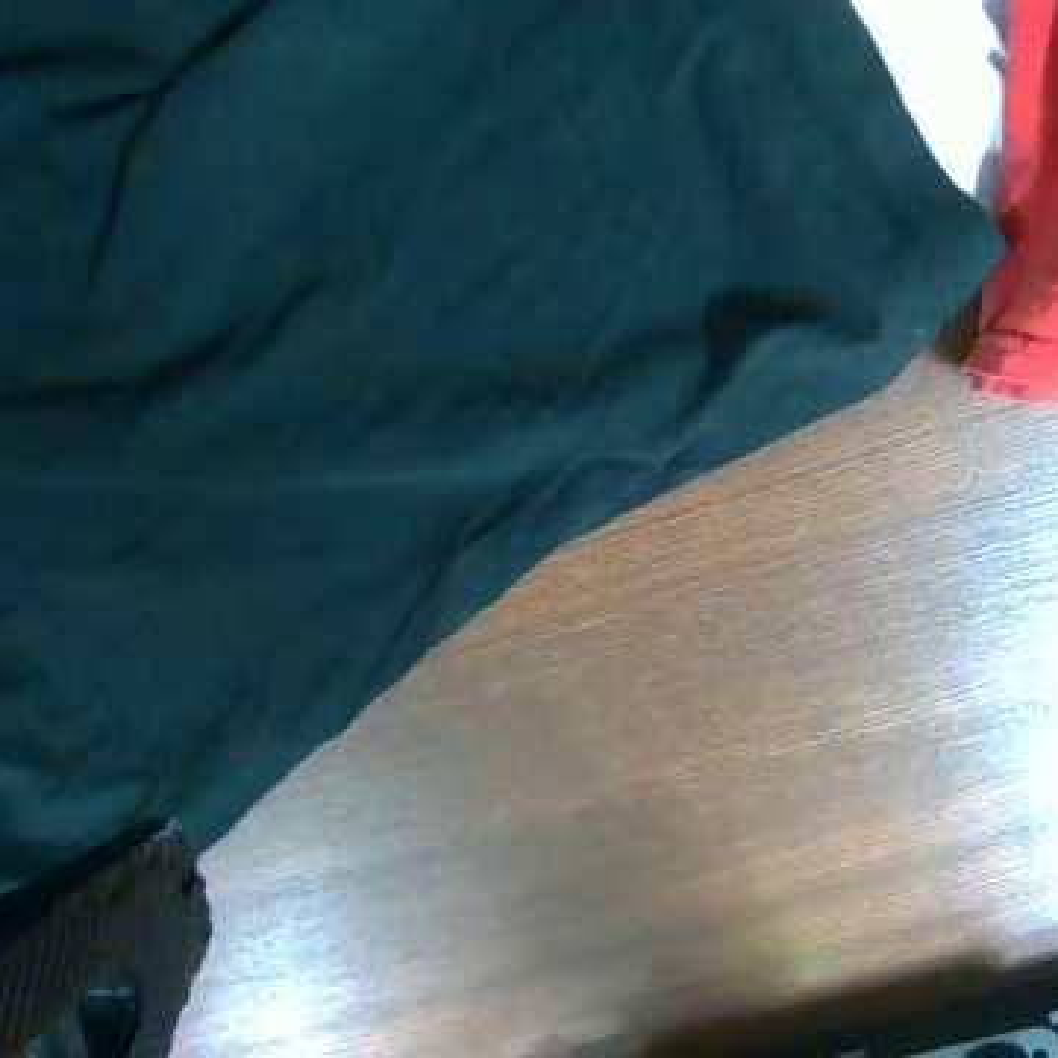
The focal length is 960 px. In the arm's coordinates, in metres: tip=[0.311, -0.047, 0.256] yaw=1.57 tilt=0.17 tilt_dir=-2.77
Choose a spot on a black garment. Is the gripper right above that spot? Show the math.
Black garment: pixel (245, 304)
Going straight down, the gripper lands at: (693, 432)
Offset right in the picture ≈ -0.164 m
Offset up in the picture ≈ 0.044 m
Picture right, in the arm's axes = (cos(yaw), sin(yaw)) = (cos(1.57), sin(1.57)) = (0.001, 1.000)
Picture up, in the arm's axes = (-sin(yaw), cos(yaw)) = (-1.000, 0.001)
Move = offset right × picture right + offset up × picture up = -0.164 × (0.001, 1.000) + 0.044 × (-1.000, 0.001) = (-0.044, -0.164) m
Goal = tip + move = (0.311, -0.047) + (-0.044, -0.164) = (0.267, -0.211) m
Distance to move = √((-0.044)² + (-0.164)²) = 0.170 m
Lined up (within 0.02 m)? 0.170 ≥ 0.02, so no
